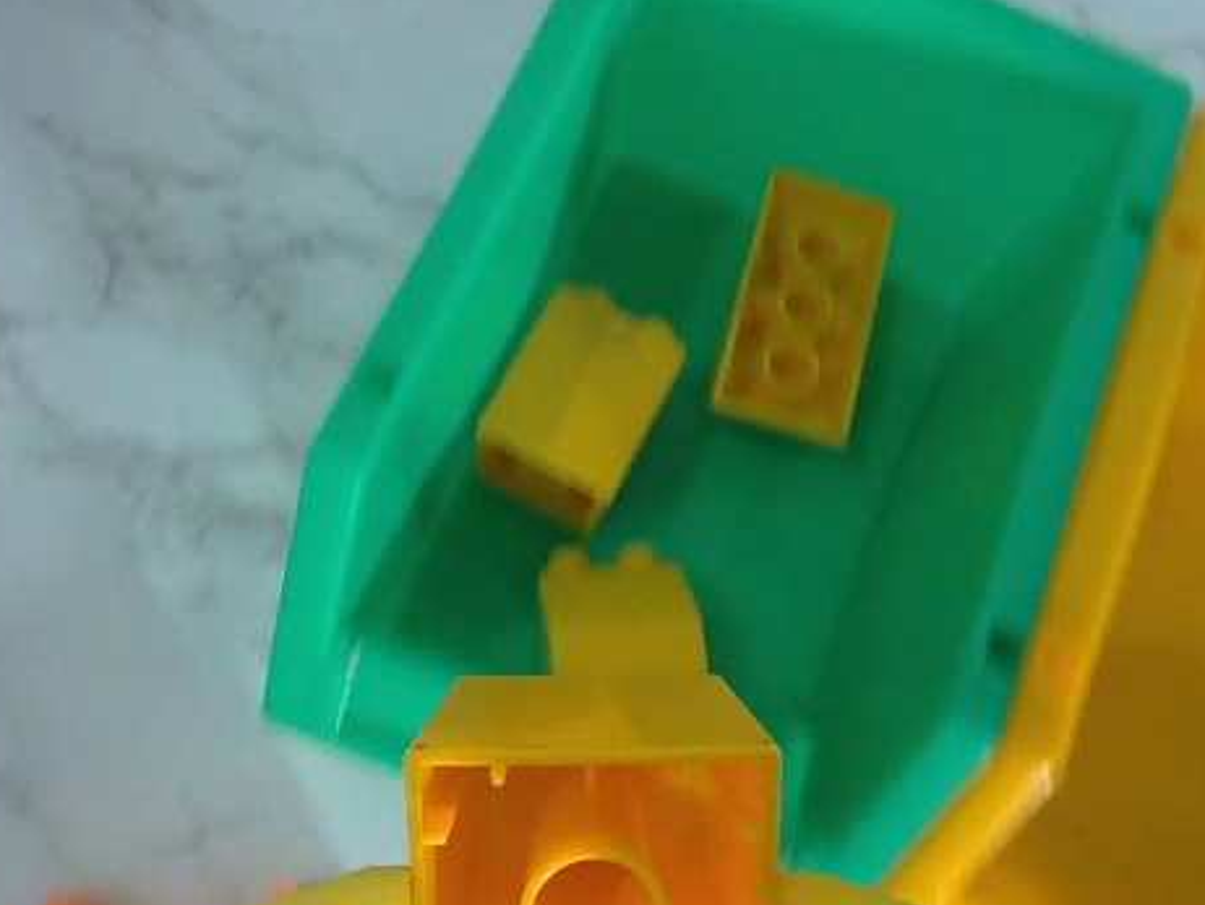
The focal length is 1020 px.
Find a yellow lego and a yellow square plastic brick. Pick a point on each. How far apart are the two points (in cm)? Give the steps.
Yellow lego: at (788, 371), depth ≈ 23.6 cm
Yellow square plastic brick: at (593, 815), depth ≈ 9.0 cm
Offset in the image plane ≈ 8.6 cm
Depth offset = 23.6 − 9.0 = 14.6 cm
Straight-line distance = √(offset in the image plane² + depth offset²) = √(8.6² + 14.6²) = 16.9 cm
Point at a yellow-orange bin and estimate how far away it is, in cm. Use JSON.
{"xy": [1195, 809], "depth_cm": 24.7}
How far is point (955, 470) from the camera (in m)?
0.21
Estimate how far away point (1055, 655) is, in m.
0.17
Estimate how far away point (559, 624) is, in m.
0.21
